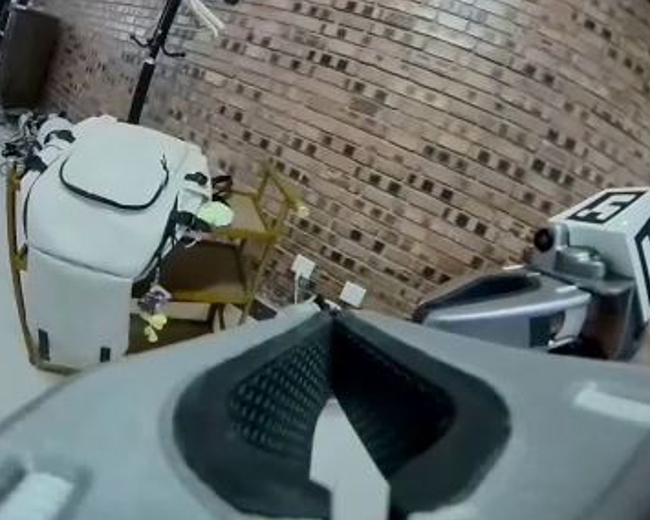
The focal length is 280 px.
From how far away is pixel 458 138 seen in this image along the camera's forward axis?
2.802ft

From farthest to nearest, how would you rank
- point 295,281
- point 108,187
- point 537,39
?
point 295,281
point 537,39
point 108,187

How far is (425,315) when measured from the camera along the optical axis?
0.518ft

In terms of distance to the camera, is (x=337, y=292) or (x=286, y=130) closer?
(x=286, y=130)

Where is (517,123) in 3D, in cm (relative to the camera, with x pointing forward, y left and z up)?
(76.8, -68.8, 44.5)

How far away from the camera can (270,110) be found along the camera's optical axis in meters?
1.03

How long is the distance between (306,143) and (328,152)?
4.01 inches

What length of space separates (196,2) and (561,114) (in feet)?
4.77

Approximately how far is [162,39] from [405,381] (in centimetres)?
126.8

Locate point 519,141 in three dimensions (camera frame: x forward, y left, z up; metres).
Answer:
(0.790, -0.695, 0.383)

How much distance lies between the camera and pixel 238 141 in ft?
3.70

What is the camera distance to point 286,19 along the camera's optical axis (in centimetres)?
86.3

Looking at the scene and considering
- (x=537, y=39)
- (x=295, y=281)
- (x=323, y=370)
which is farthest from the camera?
(x=295, y=281)

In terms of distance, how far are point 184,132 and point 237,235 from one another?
0.91 metres

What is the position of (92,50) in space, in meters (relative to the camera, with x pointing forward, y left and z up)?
(1.264, 1.729, 1.370)

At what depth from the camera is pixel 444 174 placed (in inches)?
36.16

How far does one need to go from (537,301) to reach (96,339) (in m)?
0.81

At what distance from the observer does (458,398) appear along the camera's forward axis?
0.06 m

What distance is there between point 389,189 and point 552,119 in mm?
666

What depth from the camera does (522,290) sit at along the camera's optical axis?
15.6 cm

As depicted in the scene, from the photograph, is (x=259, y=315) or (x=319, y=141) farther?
(x=259, y=315)

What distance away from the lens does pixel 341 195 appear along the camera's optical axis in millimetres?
1066

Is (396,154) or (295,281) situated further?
(295,281)
